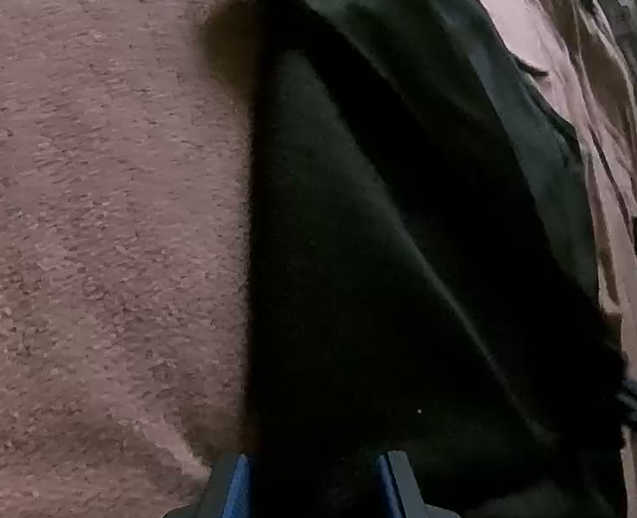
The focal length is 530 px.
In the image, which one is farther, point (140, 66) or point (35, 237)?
point (140, 66)

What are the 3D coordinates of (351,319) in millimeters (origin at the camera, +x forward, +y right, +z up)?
(131, 8, -15)

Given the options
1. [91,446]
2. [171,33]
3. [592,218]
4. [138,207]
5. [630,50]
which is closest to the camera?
[91,446]

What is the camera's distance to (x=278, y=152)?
0.139 metres

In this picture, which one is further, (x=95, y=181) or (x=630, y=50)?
(x=630, y=50)

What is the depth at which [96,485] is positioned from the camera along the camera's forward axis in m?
0.084

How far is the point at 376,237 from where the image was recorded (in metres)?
0.142

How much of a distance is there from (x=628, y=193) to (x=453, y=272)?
493 mm

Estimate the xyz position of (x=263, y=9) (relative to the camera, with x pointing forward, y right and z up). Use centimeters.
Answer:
(16.4, -1.8, 8.6)

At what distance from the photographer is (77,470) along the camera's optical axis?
0.083 m

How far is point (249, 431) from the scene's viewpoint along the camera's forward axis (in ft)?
0.374

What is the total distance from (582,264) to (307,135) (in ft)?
0.728

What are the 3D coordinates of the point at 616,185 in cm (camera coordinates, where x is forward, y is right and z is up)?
(50.6, 33.0, 9.1)

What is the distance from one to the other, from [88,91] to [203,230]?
0.145ft

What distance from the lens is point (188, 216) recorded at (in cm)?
11.9

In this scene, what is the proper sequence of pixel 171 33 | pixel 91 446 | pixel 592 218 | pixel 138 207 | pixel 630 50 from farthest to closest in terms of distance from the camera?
pixel 630 50, pixel 592 218, pixel 171 33, pixel 138 207, pixel 91 446

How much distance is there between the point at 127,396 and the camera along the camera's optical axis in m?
0.095

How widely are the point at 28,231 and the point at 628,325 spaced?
442mm

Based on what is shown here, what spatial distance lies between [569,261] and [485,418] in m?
0.150

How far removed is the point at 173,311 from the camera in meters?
0.109

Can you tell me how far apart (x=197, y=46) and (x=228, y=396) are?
96 millimetres

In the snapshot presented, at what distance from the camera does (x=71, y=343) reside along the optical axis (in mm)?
91

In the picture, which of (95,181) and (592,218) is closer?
(95,181)
